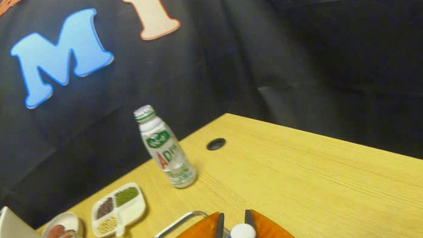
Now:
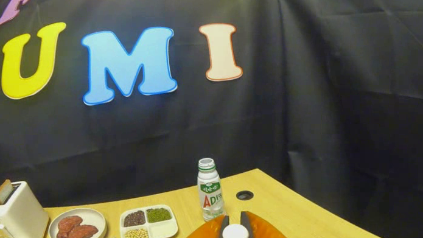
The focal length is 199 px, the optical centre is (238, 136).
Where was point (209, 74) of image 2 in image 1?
[143, 35]
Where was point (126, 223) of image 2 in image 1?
[97, 215]
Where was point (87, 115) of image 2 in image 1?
[35, 119]
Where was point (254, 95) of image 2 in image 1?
[199, 41]
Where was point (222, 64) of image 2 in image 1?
[155, 21]
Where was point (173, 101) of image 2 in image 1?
[114, 73]
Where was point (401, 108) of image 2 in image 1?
[363, 14]
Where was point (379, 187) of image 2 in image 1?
[372, 106]
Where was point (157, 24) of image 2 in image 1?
[78, 9]
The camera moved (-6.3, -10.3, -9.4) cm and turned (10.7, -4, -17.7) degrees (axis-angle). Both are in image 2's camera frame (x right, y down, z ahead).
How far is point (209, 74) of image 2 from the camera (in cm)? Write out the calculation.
Same point in image 1: (143, 35)
Lens distortion: too large to triangulate
Depth by eye ≈ 77.7 cm
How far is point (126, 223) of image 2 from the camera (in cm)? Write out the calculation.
Same point in image 1: (97, 215)
Lens distortion: too large to triangulate
Depth by eye ≈ 43.9 cm
